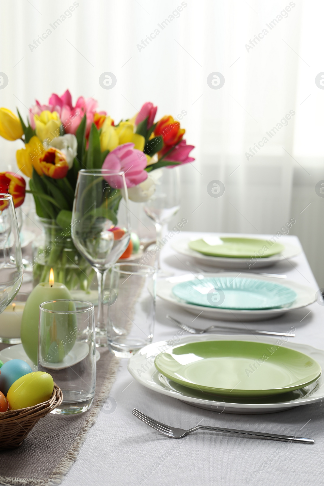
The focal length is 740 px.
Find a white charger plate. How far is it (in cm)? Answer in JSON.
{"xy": [232, 314], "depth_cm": 114.6}
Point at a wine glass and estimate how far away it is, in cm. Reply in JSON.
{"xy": [100, 227], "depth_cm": 105.4}
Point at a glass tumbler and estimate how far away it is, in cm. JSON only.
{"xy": [68, 351], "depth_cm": 85.8}
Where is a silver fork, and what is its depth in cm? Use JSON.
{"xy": [183, 433], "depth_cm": 83.2}
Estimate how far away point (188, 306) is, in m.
1.151
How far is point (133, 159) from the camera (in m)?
1.092
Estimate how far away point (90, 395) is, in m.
0.879
